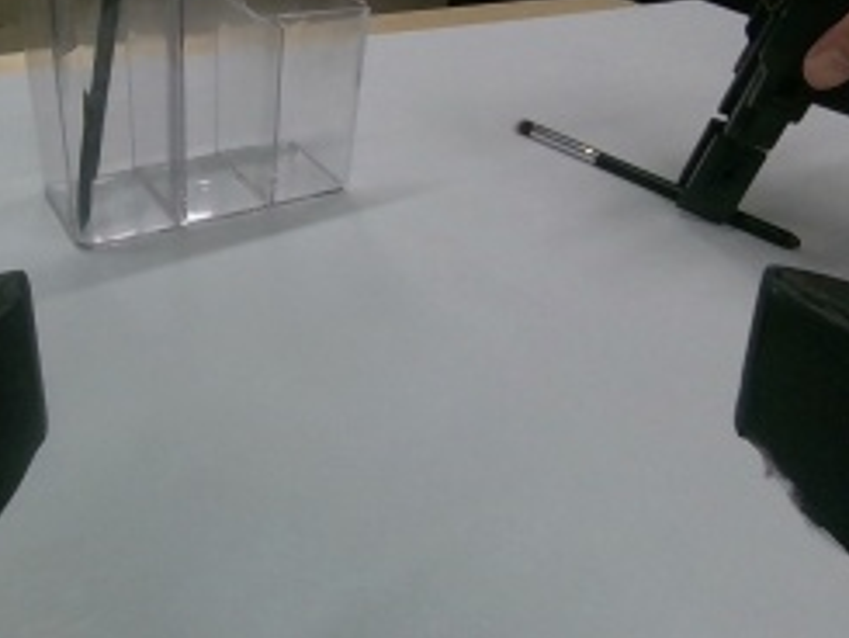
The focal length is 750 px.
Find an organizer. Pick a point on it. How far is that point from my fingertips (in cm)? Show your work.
Where the fingertips would meet: pixel (380, 299), depth: about 11.4 cm
Organizer: pixel (206, 53), depth: about 27.4 cm
Ahead = object depth - fingertip depth = 27.4 - 11.4 = 16.0 cm
Right of the fingertips: about -5.0 cm
Down from the fingertips: about -7.9 cm
Distance = sqrt(ahead^2 + right^2 + down^2) = sqrt(16.0^2 + (-5.0)^2 + (-7.9)^2) = 18.5 cm
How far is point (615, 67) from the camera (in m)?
0.528
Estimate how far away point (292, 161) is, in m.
0.322
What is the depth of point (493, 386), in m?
0.248
